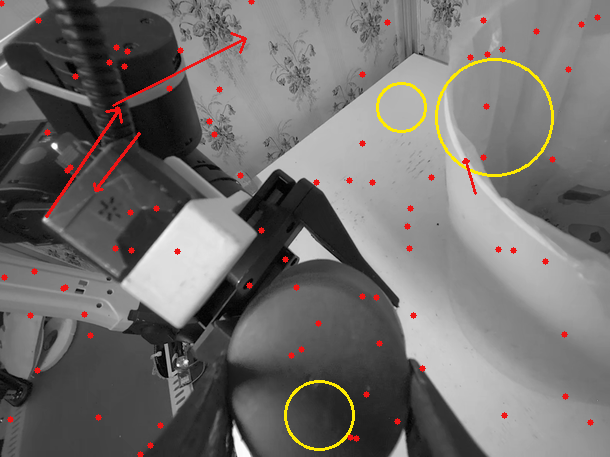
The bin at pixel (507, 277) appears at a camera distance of 13.4 centimeters.
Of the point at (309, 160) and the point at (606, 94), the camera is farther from the point at (309, 160).
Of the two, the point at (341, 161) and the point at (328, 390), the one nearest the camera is the point at (328, 390).
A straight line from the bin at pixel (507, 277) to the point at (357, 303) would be 10.8 centimeters long.
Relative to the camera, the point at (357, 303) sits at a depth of 8.2 centimeters.
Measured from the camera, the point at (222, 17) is 50.0 centimeters away.
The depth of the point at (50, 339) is 63.1 centimeters.
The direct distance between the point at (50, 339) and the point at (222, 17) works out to 76.0 centimeters.
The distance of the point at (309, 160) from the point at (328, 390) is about 57.4 centimeters.
